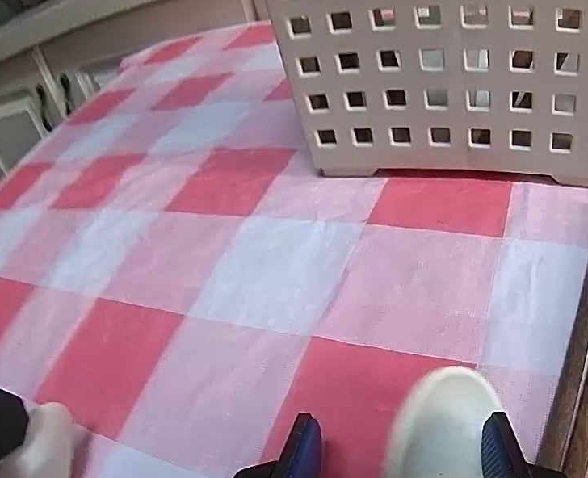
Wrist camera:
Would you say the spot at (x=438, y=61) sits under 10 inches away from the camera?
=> yes
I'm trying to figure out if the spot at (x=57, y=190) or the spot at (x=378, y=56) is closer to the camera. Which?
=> Pretty sure it's the spot at (x=378, y=56).
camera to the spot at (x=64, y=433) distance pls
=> It's 5.9 inches away.
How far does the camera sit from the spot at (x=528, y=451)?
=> Approximately 4.6 inches.
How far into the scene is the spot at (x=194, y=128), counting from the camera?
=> It's 12.9 inches away.
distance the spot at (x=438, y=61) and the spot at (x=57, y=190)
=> Looks like 10.7 inches.
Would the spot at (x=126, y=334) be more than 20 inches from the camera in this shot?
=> no
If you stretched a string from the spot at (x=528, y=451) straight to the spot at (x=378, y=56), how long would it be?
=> That's roughly 6.0 inches.
